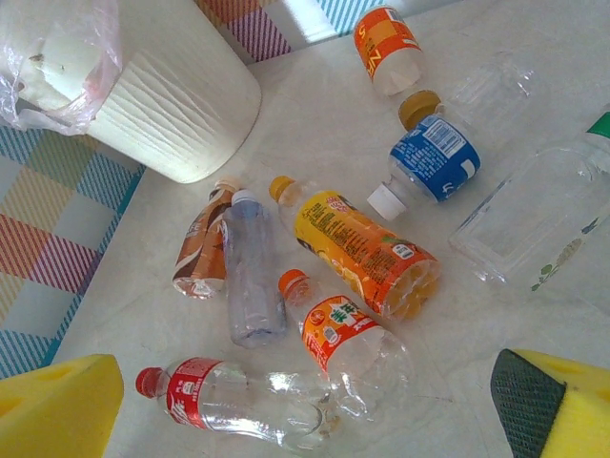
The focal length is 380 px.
### Identify whichever of the red label at (x=189, y=391) and the orange-yellow label at (x=367, y=253) lies farther from the camera. Answer in a sentence.
It would be the red label.

### What depth does the camera see the thin crinkled liner at (x=59, y=57) at? Answer in a sentence.
The depth is 35.3 cm.

### Give me the range from the camera to the surface at (x=257, y=268). Tell me briefly.
Looks like 38.1 cm.

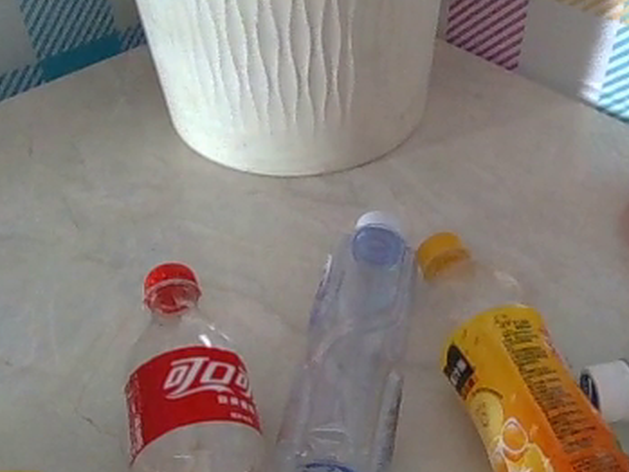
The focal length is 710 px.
### Identify whichever of the surface at (x=588, y=179) and the surface at (x=283, y=364) lies farther from the camera. Answer in a sentence.
It would be the surface at (x=588, y=179).

### What depth does the camera see the surface at (x=545, y=251) at? Answer in a sentence.
The depth is 47.9 cm.

### Give me the range from the camera to the surface at (x=593, y=231). Tell me briefly.
Looks like 49.2 cm.

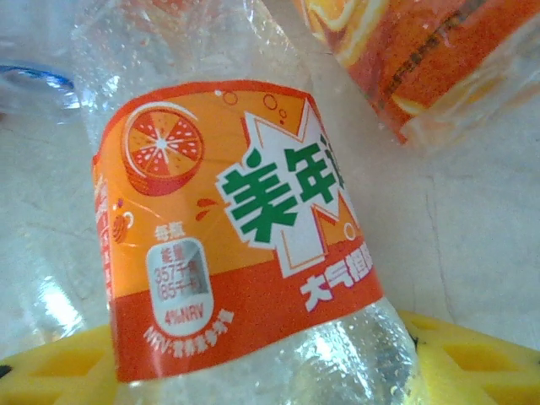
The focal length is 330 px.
### Identify whichever of the surface at (x=407, y=283) and the orange-labelled bottle at (x=236, y=236) lies farther from the camera. Answer in a sentence.
It would be the surface at (x=407, y=283).

### What depth does the camera see the surface at (x=407, y=284) at? Answer in a sentence.
The depth is 9.9 cm.

### Give me the range from the camera to the surface at (x=311, y=27). Tell me briefly.
Looks like 8.1 cm.

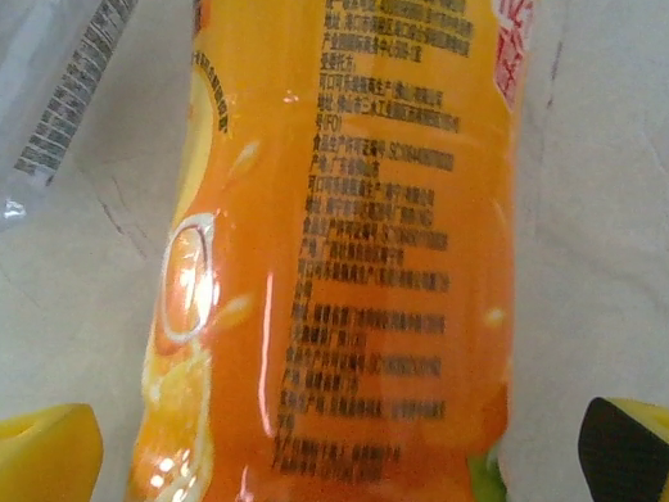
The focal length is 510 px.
### Identify whichever of the surface at (x=288, y=357) and the surface at (x=616, y=312) lies farther from the camera. Answer in a sentence.
It would be the surface at (x=616, y=312).

### What depth does the camera see the surface at (x=394, y=313) at? Answer in a sentence.
The depth is 6.1 cm.

### Give me the range from the camera to the surface at (x=150, y=437). Tell me briefly.
Looks like 6.8 cm.

